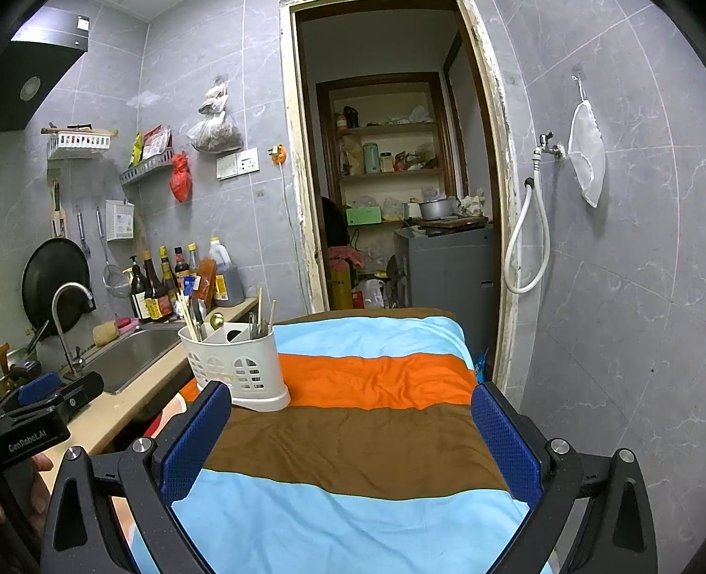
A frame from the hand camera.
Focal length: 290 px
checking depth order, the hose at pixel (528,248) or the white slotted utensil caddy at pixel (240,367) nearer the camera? The white slotted utensil caddy is closest.
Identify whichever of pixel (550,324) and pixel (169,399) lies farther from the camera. Looks like pixel (550,324).
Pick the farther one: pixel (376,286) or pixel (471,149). I'd go with pixel (376,286).
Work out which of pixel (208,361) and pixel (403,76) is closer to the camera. Pixel (208,361) is in front.
